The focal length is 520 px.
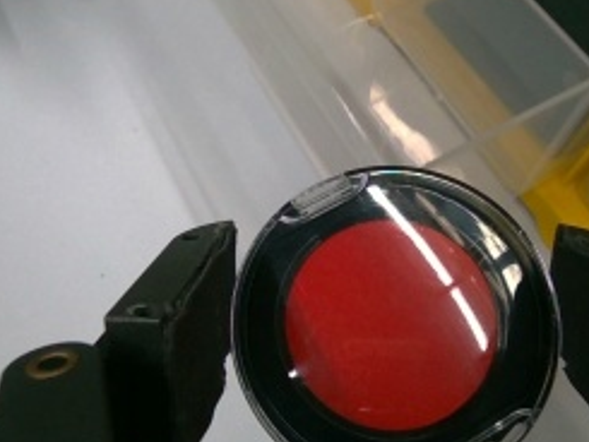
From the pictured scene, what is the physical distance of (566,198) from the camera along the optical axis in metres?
0.203

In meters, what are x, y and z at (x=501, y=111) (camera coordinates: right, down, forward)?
(0.083, -0.044, 0.202)

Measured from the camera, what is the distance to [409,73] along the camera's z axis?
0.858 feet

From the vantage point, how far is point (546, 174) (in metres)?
0.194

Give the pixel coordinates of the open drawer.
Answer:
[433, 63]

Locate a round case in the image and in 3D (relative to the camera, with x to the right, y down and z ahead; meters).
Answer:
(397, 327), at (0.017, 0.017, 0.082)

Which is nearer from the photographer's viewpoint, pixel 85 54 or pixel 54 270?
pixel 54 270

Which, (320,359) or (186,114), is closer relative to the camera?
(320,359)

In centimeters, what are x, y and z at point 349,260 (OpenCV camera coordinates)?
(0.9, 0.7, 8.6)

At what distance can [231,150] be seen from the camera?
251 mm

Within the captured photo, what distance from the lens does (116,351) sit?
0.215 ft

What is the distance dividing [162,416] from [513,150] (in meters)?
0.125

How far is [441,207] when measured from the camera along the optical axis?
88 millimetres

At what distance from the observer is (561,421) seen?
19.4cm

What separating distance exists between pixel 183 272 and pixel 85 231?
0.179 m

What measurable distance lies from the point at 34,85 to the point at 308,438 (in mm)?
256

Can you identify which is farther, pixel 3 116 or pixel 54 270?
pixel 3 116

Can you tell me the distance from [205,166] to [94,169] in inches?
2.02

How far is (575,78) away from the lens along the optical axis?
0.481 ft
